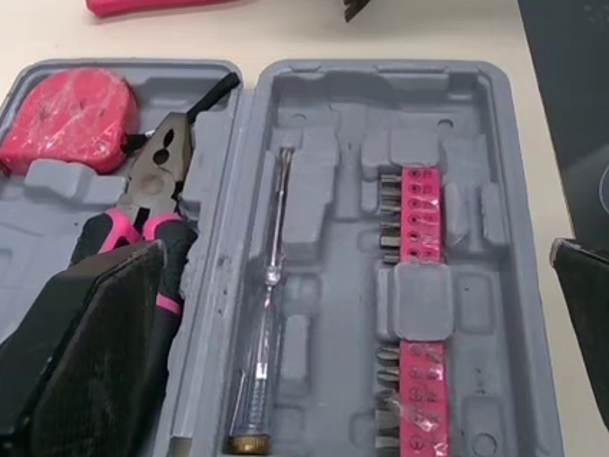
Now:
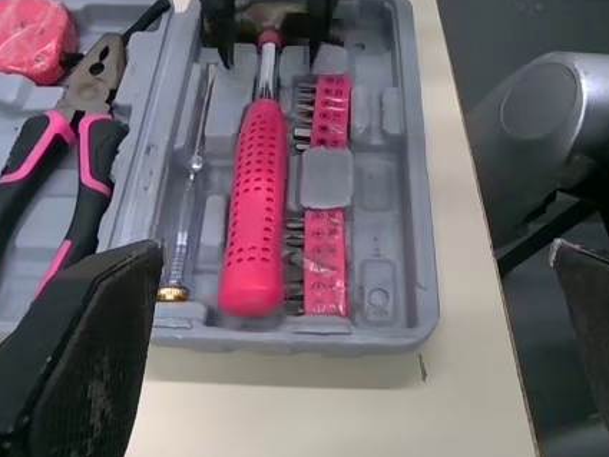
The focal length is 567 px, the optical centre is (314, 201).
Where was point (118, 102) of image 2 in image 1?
[185, 197]
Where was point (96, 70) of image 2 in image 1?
[161, 159]
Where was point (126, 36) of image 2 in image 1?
[192, 115]
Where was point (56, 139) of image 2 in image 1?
[119, 244]
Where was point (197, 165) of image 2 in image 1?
[274, 277]
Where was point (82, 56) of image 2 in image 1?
[145, 139]
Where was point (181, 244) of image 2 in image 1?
[260, 377]
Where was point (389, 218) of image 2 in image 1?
[492, 343]
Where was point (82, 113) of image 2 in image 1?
[147, 212]
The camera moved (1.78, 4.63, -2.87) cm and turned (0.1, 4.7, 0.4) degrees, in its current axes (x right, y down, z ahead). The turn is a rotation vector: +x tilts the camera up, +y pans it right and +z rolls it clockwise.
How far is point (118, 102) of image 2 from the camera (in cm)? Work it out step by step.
In image 1: (185, 197)
Lens distortion: small
Corrected for the turn = (185, 197) rotated by (-0.1, -4.7, -0.4) degrees = (135, 199)
Disparity in y = 199 - 102 = 97 px
Pixels from centre = 199 - 201 = -2 px
Depth = (focal length × move down - pixels from centre × move ahead) / disparity = (567 × 4.63 - (-2) × (-2.87)) / 97 = (2625.21 - 5.74) / 97 = 2619.47 / 97 = 27.0 cm
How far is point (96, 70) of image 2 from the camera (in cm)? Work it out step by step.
In image 1: (161, 159)
Lens distortion: small
Corrected for the turn = (161, 159) rotated by (-0.1, -4.7, -0.4) degrees = (110, 160)
Disparity in y = 160 - 70 = 90 px
Pixels from centre = 160 - 201 = -41 px
Depth = (focal length × move down - pixels from centre × move ahead) / disparity = (567 × 4.63 - (-41) × (-2.87)) / 90 = (2625.21 - 117.67) / 90 = 2507.54 / 90 = 27.9 cm
